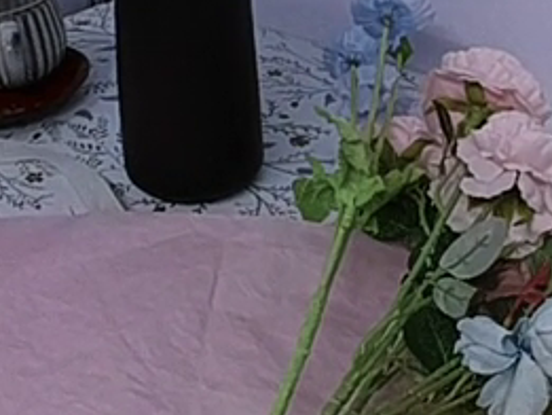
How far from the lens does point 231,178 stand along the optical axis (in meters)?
0.479

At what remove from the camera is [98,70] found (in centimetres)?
66.0

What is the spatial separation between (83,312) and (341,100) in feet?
1.006

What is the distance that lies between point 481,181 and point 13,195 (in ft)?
1.048

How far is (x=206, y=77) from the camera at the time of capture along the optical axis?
0.434m

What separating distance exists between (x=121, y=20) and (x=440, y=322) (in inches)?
10.27

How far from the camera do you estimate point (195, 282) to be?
1.350 ft

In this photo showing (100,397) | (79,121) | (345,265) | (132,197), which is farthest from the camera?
(79,121)

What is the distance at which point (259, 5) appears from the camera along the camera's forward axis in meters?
0.744

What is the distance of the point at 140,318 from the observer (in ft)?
1.274

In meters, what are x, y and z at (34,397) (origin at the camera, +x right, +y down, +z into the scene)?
(-0.122, 0.095, 0.342)

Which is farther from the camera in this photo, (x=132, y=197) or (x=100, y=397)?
(x=132, y=197)

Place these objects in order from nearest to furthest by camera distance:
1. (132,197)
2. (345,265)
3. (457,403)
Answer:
(457,403) → (345,265) → (132,197)

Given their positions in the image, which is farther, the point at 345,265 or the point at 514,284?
the point at 345,265

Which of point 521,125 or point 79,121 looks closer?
point 521,125

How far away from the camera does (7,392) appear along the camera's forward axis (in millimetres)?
343

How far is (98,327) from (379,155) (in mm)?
197

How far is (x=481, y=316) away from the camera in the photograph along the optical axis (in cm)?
32.1

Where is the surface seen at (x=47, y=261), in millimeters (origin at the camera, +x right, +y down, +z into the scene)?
(-141, 34, 429)

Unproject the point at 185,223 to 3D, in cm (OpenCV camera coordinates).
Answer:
(-5.7, 1.0, 45.3)

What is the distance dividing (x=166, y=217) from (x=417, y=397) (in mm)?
213

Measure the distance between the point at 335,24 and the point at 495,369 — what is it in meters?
0.481

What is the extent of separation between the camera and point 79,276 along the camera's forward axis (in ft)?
1.369
